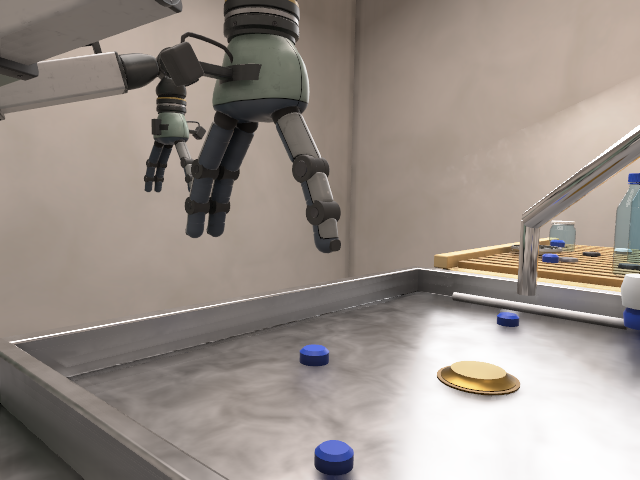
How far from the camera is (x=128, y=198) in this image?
1.949 metres

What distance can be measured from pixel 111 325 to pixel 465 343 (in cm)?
43.8

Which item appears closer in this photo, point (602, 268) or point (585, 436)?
point (585, 436)

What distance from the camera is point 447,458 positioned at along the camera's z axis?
14.61 inches

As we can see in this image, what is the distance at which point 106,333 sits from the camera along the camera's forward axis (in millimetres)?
550

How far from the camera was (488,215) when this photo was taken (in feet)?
7.945

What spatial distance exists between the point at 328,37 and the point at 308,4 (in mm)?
205

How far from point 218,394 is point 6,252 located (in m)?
1.500

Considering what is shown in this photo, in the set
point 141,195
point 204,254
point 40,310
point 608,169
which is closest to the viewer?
point 608,169

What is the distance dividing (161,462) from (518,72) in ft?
7.924

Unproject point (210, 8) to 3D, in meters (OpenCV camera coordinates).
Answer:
(-0.470, -0.993, 2.159)

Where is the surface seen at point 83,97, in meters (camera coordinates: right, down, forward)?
(-0.448, -0.270, 0.954)

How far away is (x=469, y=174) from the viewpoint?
2.475m

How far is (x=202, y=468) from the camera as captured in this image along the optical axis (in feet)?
0.881

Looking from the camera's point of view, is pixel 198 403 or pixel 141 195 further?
pixel 141 195

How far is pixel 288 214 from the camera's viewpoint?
2.604m

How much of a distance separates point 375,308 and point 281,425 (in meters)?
0.459

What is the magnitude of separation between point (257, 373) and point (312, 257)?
223.0cm

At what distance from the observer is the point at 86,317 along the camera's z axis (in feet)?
6.113

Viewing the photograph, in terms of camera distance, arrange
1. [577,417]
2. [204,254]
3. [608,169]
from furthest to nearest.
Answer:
[204,254], [608,169], [577,417]

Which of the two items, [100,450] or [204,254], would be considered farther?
[204,254]

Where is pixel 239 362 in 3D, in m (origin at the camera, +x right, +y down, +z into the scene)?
(-0.091, 0.139, 0.571)

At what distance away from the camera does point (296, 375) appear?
1.751 ft
